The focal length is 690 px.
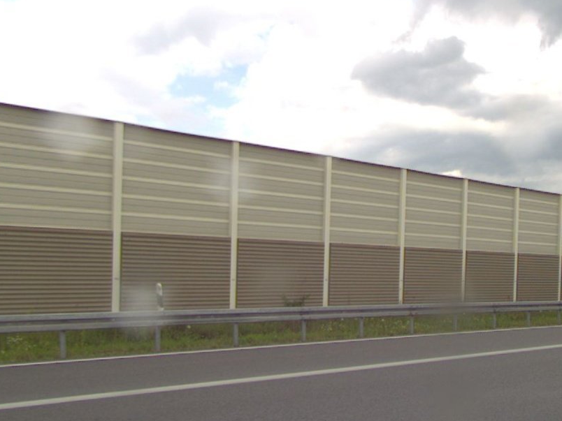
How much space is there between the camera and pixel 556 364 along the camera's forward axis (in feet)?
37.8

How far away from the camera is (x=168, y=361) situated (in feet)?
39.3

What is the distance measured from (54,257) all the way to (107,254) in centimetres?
150

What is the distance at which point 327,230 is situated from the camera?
974 inches

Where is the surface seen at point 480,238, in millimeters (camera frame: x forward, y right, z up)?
(30515, 8884, -1199)

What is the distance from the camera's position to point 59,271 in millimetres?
18738

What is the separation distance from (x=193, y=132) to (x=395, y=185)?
30.1 feet

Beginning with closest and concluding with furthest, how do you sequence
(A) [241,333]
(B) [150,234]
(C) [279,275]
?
1. (A) [241,333]
2. (B) [150,234]
3. (C) [279,275]

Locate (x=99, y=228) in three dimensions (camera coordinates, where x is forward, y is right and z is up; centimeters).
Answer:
(1952, -502, -51)

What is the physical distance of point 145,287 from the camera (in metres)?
20.2

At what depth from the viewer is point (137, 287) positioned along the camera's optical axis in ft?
66.0

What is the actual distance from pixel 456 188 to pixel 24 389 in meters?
23.5

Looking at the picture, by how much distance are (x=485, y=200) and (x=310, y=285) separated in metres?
10.9

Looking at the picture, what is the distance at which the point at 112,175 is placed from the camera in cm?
1999

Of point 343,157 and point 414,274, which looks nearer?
point 343,157

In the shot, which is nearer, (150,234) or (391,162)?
(150,234)

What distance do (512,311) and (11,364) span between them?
1681 centimetres

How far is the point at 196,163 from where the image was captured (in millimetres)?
21720

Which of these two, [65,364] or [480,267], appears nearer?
[65,364]

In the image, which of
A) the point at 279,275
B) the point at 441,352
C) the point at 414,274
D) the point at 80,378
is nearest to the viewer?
the point at 80,378

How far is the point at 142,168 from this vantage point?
2061 centimetres

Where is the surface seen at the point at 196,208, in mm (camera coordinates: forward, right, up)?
(21659, -2604, 35)

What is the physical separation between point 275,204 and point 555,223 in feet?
57.9
